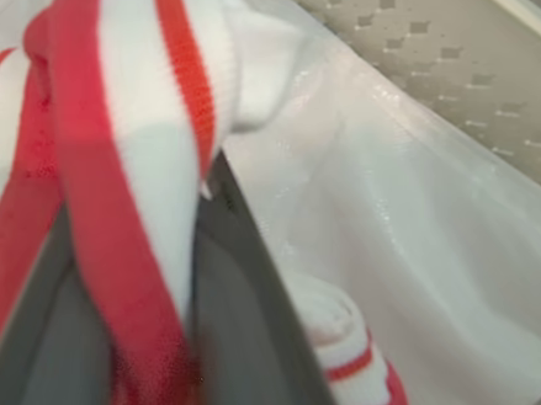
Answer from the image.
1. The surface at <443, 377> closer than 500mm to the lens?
yes
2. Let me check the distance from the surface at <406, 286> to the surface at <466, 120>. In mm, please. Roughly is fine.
58mm
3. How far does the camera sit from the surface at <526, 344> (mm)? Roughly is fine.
212mm
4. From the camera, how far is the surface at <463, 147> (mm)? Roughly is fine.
215mm
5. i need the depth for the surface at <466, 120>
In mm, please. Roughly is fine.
212mm
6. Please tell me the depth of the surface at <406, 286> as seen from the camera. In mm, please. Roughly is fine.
217mm
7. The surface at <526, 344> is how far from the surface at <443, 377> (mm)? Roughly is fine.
27mm
